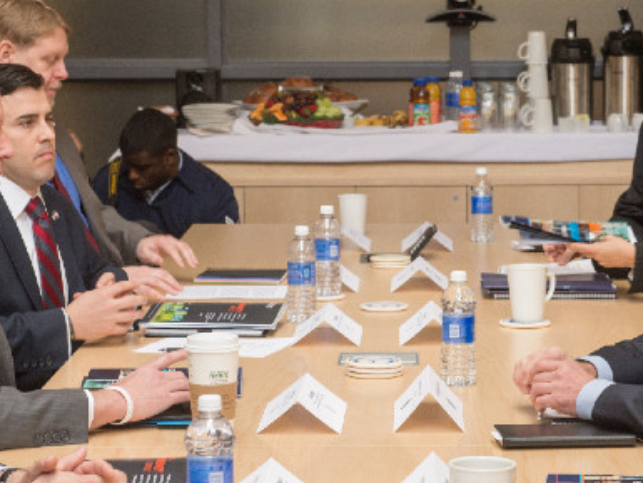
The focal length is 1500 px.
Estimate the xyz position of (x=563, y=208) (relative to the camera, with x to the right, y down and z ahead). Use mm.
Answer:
(989, -136, 6105)

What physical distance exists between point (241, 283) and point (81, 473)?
5.63ft

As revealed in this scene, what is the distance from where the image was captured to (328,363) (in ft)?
9.36

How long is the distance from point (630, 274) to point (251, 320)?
3.37 feet

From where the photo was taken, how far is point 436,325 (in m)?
3.20

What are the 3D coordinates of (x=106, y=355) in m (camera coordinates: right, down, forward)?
(-0.42, 0.22, 2.94)

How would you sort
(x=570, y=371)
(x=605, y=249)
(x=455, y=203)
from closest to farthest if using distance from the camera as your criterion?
(x=570, y=371), (x=605, y=249), (x=455, y=203)

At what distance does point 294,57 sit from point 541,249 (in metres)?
2.95

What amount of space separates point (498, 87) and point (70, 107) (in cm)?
197

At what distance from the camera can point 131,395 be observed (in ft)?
7.99

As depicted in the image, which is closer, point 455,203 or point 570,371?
point 570,371

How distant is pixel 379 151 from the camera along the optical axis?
617 centimetres

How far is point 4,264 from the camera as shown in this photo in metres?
3.21

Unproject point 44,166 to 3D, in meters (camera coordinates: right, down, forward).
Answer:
(-0.61, -0.16, 3.32)

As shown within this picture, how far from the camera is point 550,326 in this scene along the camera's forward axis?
319 centimetres

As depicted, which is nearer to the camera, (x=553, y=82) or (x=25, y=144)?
(x=25, y=144)

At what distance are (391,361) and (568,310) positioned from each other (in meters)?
0.75

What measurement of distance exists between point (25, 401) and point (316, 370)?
601mm

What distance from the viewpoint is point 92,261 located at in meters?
3.98

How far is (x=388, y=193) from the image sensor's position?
20.3ft

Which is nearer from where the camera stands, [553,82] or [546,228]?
[546,228]

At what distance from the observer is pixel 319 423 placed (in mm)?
2438

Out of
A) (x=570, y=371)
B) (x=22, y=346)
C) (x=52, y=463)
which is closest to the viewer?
(x=52, y=463)
